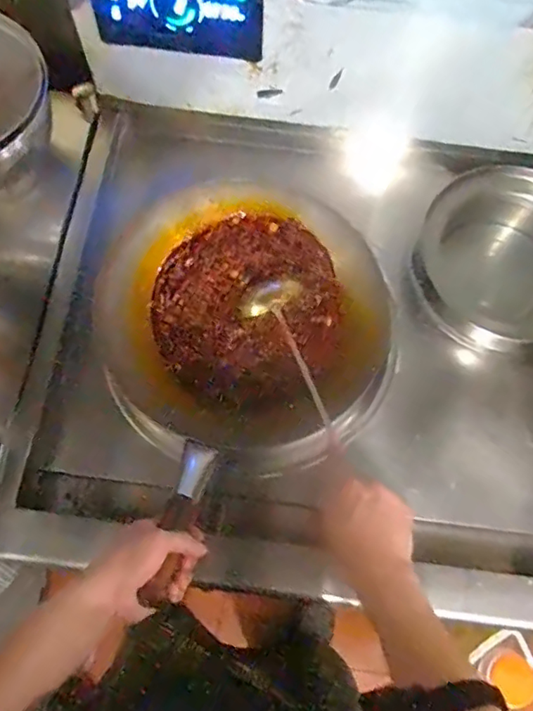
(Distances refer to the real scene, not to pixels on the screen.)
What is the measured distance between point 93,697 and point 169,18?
0.82 metres

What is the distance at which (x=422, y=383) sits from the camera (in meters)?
1.00

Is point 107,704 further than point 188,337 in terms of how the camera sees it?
No

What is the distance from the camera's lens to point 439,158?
0.94 metres

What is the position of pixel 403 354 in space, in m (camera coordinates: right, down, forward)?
(0.257, -0.002, 1.015)

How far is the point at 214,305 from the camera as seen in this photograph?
2.605 ft

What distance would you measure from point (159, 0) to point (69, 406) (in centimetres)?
58.5

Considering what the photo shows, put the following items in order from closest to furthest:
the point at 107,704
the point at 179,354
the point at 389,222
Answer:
the point at 107,704, the point at 179,354, the point at 389,222

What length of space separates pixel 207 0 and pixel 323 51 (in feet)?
0.57

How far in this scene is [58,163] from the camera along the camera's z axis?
90.1cm

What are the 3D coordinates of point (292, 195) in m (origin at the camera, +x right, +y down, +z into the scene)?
(0.048, -0.296, 1.020)

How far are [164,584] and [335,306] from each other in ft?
1.50

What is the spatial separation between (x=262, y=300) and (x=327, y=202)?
12.92 inches

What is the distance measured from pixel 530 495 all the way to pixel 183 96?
87.2 centimetres

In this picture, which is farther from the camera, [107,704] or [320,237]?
[320,237]

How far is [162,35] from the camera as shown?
2.661ft

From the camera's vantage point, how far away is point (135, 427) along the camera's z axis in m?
0.84

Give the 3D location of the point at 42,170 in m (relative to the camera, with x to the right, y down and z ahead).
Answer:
(-0.359, -0.296, 0.888)

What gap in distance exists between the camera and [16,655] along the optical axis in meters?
0.43

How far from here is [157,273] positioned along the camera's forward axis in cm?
80.7

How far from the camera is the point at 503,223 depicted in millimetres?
909

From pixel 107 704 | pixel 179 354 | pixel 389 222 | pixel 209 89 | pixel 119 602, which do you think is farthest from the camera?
pixel 389 222

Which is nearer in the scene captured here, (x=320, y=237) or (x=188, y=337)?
(x=188, y=337)
